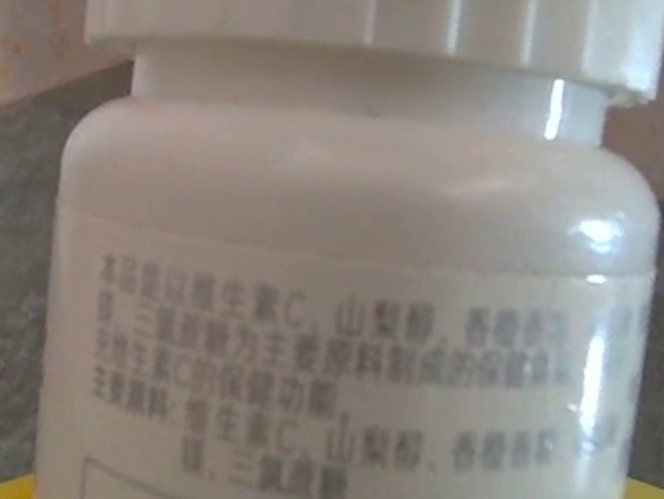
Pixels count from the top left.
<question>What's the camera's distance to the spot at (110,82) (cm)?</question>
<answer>about 66.3 cm</answer>
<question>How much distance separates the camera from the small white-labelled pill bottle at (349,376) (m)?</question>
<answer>about 0.049 m</answer>
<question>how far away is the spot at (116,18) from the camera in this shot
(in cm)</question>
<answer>about 5.7 cm</answer>
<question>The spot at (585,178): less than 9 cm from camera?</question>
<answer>yep</answer>
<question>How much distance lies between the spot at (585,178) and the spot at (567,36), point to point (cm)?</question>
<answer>about 1.0 cm</answer>
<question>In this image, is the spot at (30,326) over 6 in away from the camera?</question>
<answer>yep</answer>
